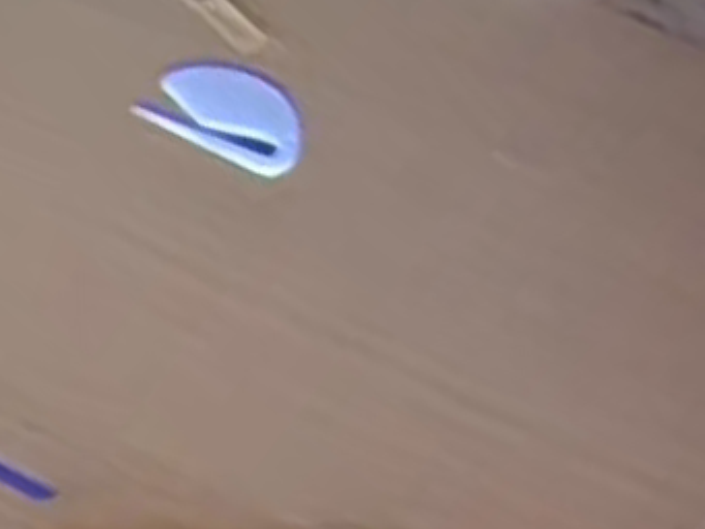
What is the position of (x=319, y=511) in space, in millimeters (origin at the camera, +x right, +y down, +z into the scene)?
(-11, 81, 450)

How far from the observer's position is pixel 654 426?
0.481m

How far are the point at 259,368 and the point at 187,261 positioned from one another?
0.055 metres

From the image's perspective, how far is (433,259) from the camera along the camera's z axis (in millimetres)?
530

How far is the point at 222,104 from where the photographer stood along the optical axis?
56.5 cm

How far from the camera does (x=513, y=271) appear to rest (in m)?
0.531

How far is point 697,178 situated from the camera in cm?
56.4

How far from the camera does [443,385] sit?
490 mm

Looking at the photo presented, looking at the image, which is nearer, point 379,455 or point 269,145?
point 379,455

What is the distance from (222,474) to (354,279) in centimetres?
10.1

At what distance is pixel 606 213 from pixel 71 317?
0.211m

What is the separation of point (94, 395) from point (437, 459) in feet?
0.398

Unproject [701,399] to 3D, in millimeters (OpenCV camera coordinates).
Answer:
(119, 47, 486)

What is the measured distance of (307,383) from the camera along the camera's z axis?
0.486 metres

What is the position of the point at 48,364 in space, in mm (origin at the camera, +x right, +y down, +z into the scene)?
(-108, 36, 482)

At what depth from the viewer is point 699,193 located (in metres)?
0.558

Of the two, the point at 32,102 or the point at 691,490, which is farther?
the point at 32,102

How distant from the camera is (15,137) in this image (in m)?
0.552

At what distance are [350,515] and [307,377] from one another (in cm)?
5.9

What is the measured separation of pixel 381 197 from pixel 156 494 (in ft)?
0.517

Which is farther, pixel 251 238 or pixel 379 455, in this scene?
pixel 251 238
